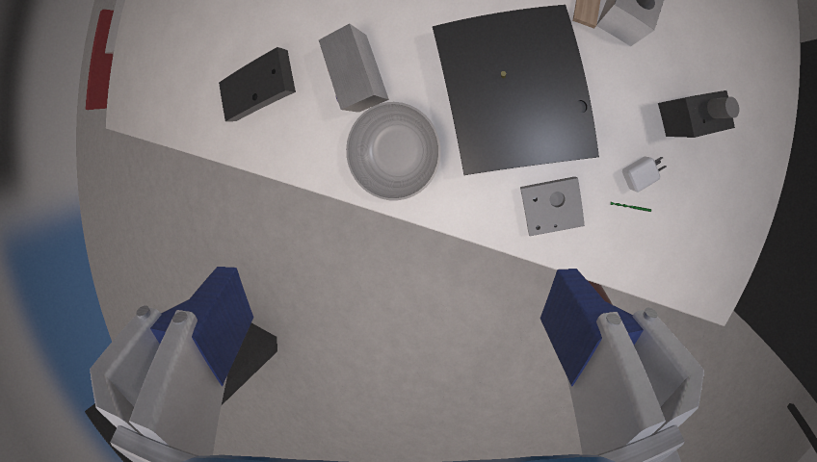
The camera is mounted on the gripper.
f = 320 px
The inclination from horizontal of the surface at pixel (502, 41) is 0°.
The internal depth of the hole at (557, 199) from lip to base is 1.1cm.
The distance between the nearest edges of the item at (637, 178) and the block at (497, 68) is 4.9cm.
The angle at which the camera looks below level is 67°.
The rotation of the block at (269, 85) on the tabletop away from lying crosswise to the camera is 13°.
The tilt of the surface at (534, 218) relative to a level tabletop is 0°.
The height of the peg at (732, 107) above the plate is 3.8cm.
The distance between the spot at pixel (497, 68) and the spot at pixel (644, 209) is 27.1cm.
